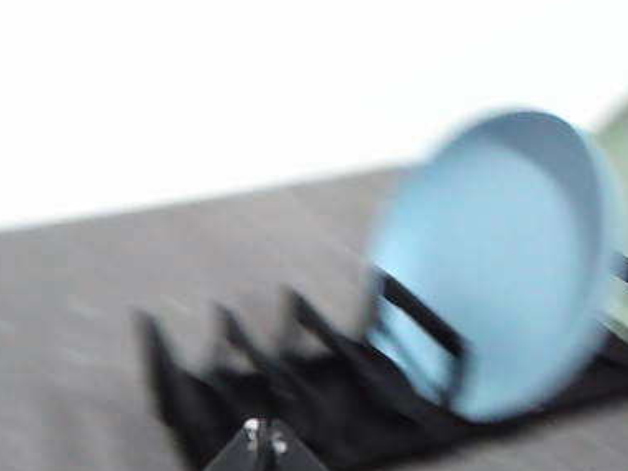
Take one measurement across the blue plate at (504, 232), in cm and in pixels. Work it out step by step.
Physical size ≈ 18.1 cm
Edge pixels: (449, 142), (579, 371)
Size in pixels = sqrt((579 - 449)^2 + (371 - 142)^2) = 263 px
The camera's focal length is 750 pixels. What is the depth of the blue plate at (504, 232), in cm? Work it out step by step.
Depth = focal length * physical size / size in pixels = 750 * 18.1 / 263 = 51.6 cm
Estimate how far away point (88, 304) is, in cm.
62.8
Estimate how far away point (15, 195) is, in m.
0.780
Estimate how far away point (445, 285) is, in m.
0.523
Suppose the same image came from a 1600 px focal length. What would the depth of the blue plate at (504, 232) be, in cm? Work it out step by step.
Depth = focal length * physical size / size in pixels = 1600 * 18.1 / 263 = 110.1 cm
